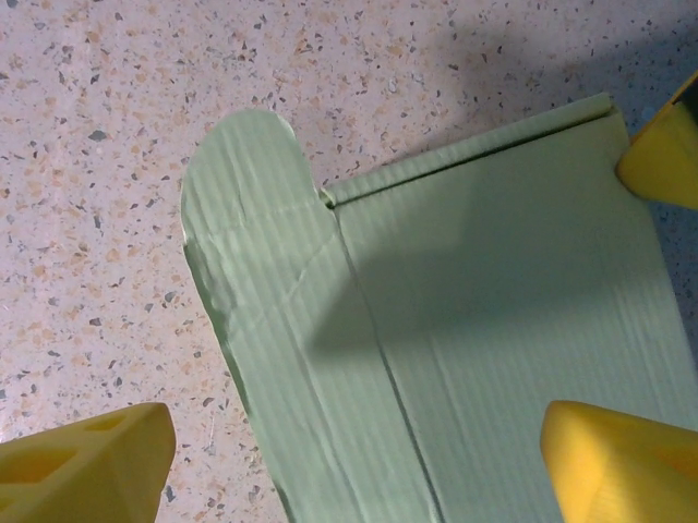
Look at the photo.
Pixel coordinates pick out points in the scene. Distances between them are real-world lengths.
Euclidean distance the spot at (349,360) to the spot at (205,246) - 1.9 inches.
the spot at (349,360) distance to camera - 4.6 inches.
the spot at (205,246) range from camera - 4.4 inches.
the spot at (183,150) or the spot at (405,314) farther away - The spot at (183,150).
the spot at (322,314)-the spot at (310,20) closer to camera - The spot at (322,314).
